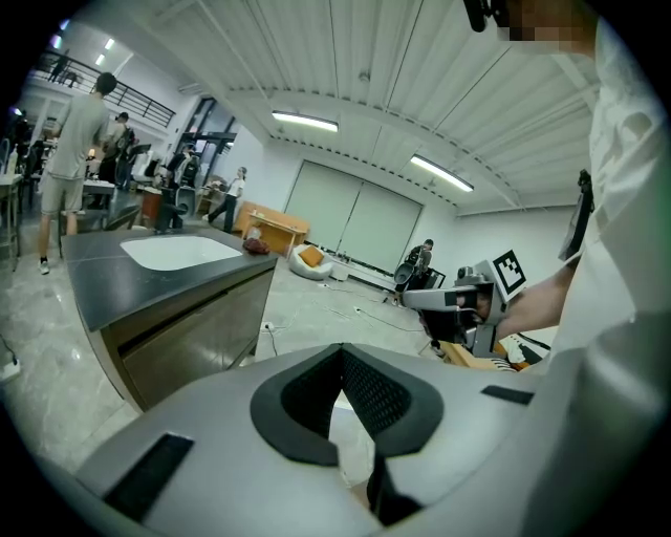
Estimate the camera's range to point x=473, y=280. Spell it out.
nineteen centimetres
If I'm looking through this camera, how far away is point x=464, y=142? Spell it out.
one hundred fifty-nine centimetres
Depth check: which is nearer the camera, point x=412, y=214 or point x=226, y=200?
point x=226, y=200
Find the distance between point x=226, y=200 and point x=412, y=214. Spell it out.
four hundred sixty-eight centimetres
